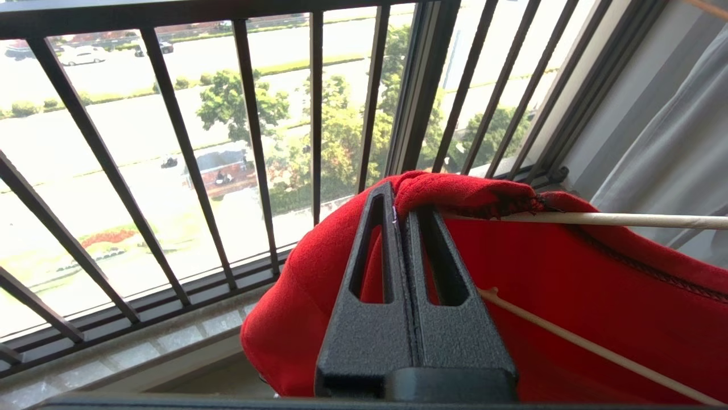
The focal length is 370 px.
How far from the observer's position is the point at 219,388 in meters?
1.246

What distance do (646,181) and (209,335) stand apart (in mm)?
1152

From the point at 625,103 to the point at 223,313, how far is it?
1542 millimetres

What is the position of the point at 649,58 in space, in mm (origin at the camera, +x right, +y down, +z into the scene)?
(948, -502, 1226)

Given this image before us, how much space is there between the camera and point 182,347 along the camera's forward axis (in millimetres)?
1034

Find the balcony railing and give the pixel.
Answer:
(251,148)

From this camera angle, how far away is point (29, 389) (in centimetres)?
92.5

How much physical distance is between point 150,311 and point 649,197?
1.260m

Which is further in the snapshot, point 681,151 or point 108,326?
point 108,326

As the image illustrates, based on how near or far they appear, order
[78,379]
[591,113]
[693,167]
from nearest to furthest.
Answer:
[693,167], [78,379], [591,113]

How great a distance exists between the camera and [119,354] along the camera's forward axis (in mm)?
1000

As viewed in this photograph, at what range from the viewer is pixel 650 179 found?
29.93 inches

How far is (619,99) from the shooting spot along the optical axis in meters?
1.340

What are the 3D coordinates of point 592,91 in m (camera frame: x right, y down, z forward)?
(0.847, -0.439, 1.370)

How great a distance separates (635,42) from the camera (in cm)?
123.3

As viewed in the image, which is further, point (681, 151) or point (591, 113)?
point (591, 113)

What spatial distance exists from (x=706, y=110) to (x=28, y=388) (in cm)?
160.2

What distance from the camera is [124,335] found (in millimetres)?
996
